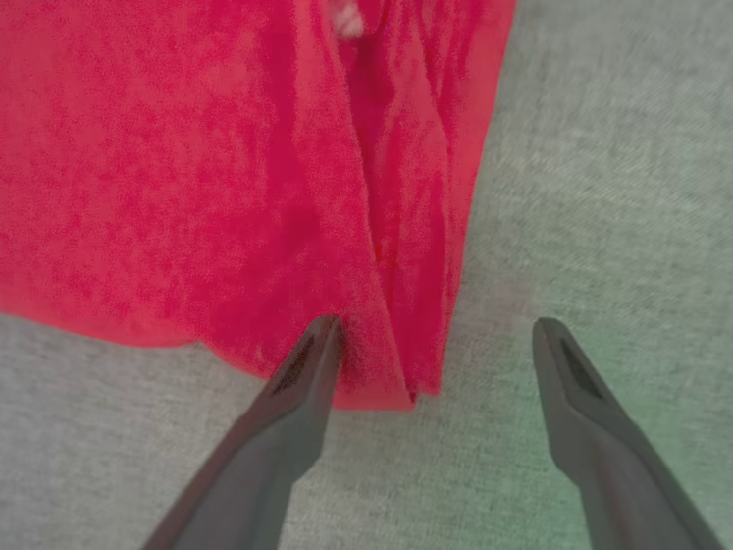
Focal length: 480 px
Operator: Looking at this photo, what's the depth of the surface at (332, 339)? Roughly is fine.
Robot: It's 10 centimeters away.
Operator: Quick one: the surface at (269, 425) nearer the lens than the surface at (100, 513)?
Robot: yep
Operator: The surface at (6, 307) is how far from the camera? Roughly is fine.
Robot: The surface at (6, 307) sits about 12 centimeters away.
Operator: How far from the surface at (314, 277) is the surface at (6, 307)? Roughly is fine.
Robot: That's roughly 7 centimeters.
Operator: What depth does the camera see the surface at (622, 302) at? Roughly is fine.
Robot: About 11 centimeters.
